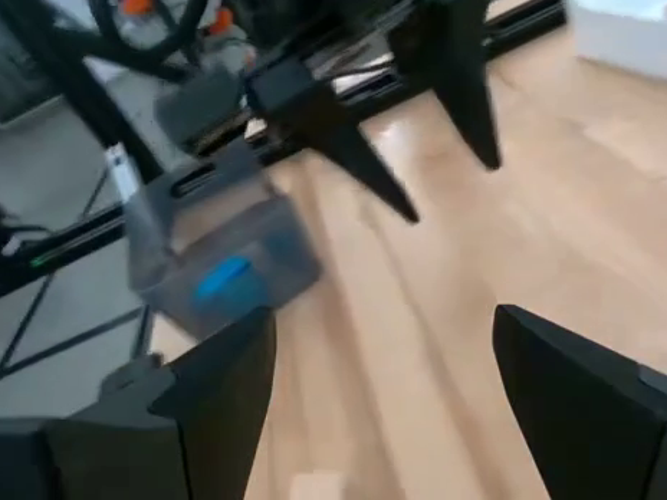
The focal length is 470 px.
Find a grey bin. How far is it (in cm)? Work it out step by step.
Pixel: (223, 260)
Edge pixels: (131, 282), (294, 207)
Size in the image = √((294 − 131)² + (282 − 207)²) = 179 px
Physical size ≈ 13.5 cm
Depth = focal length × physical size / size in the image = 470 × 13.5 / 179 = 35.4 cm
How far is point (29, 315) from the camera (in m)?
2.48
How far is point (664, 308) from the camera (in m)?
0.25
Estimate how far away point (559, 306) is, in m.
0.28
